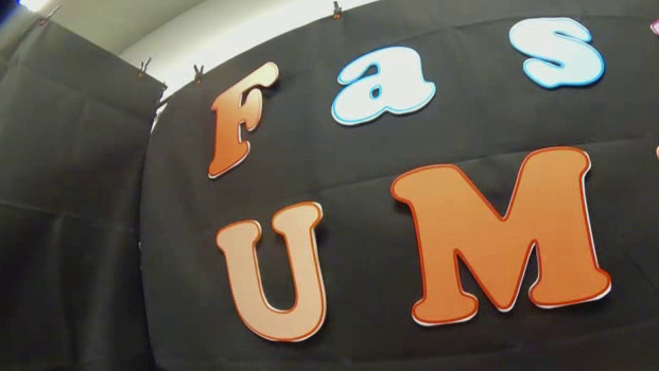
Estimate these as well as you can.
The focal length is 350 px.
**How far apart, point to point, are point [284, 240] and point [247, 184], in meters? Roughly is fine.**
Close to 0.21 meters.

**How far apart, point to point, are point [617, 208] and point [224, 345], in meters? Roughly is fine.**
Close to 0.98 meters.

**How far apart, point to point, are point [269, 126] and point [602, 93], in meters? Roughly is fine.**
Close to 0.80 meters.

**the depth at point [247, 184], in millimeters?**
Its depth is about 864 millimeters.

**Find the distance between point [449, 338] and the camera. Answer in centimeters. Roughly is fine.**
I'd say 53 centimeters.

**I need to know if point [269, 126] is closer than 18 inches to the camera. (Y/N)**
N

